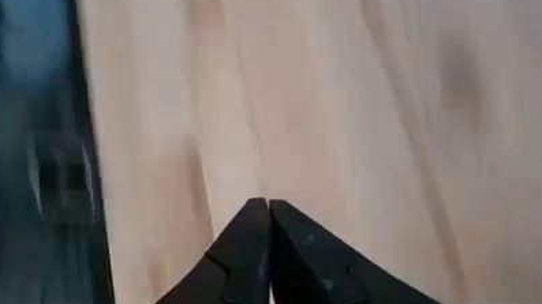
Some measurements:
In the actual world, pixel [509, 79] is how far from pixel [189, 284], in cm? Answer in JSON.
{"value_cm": 19.2}

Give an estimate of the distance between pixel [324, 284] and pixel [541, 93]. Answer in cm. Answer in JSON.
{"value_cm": 17.8}

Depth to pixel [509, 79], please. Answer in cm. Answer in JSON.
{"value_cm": 20.6}

